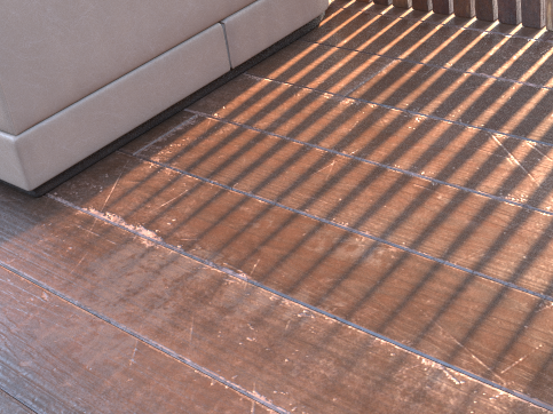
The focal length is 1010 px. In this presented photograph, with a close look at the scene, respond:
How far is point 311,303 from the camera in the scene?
2.58 m

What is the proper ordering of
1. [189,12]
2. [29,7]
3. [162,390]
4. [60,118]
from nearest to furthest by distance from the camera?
[162,390] < [29,7] < [60,118] < [189,12]

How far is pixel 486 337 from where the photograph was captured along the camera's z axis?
2.38 metres

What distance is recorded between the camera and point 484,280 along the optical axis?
8.39 ft

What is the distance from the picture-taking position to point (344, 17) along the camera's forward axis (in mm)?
4122

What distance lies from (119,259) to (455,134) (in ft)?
3.66

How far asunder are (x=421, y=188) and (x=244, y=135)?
0.71 m

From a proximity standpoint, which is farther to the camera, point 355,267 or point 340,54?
point 340,54

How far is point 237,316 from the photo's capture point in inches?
101

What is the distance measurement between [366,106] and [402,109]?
12 cm

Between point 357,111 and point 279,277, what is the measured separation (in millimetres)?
923

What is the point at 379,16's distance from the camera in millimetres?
4076

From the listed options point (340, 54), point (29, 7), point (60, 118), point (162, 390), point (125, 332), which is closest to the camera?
point (162, 390)

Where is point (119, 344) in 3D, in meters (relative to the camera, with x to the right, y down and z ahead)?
(-0.40, 0.35, 2.55)

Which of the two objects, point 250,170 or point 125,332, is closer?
point 125,332

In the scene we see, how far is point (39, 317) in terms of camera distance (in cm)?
269

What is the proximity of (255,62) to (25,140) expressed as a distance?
1.08 m

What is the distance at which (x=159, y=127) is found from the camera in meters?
3.54

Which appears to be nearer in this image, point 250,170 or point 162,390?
point 162,390

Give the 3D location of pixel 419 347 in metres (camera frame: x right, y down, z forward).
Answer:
(0.33, 0.32, 2.39)

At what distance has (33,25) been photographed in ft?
9.92

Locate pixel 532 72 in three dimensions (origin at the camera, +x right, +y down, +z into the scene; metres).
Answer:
(0.86, -0.45, 3.46)

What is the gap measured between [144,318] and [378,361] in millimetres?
634
